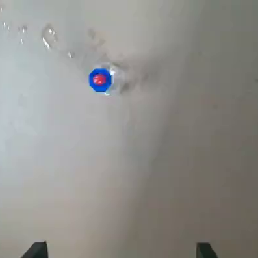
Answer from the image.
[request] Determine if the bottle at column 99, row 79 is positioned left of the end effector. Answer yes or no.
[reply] yes
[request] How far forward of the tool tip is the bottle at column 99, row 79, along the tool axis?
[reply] 23.0 cm
